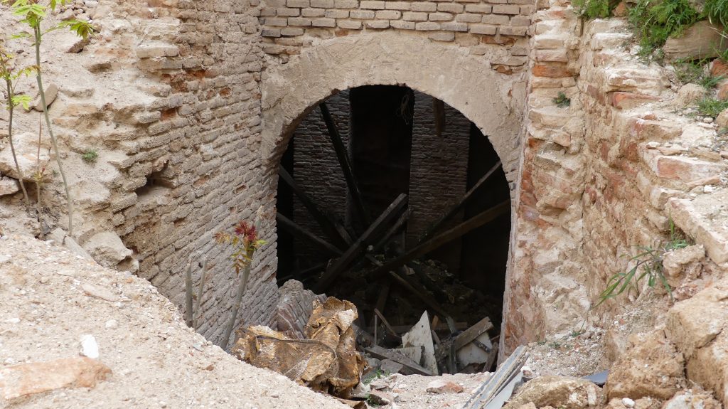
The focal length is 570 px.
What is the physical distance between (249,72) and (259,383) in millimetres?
3069

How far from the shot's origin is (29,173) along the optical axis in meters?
2.71

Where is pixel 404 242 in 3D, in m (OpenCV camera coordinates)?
(0.61, 0.57, 8.71)

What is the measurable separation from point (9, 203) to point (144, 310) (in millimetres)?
993

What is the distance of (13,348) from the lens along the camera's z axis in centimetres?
182

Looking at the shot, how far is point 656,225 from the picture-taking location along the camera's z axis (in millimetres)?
2213

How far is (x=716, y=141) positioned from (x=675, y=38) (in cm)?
76

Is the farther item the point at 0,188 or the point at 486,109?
the point at 486,109

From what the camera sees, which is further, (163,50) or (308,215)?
(308,215)

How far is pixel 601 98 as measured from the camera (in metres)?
3.02

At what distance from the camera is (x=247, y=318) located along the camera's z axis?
4.71m

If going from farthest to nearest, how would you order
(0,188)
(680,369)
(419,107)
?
(419,107) → (0,188) → (680,369)

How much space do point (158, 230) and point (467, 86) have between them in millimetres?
2520

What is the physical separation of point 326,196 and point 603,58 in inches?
223

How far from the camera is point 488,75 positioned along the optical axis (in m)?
4.42

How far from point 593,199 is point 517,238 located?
86 centimetres

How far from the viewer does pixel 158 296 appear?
95.0 inches

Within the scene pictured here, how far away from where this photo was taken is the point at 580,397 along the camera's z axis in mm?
1761

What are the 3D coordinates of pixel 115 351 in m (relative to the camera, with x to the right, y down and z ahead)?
(-0.84, 0.50, 1.94)

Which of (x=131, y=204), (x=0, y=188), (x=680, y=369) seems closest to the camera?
(x=680, y=369)

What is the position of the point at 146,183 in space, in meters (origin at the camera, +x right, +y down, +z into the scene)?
(-1.27, -0.12, 3.36)

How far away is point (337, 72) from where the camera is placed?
4605 millimetres

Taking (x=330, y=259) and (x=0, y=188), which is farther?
(x=330, y=259)
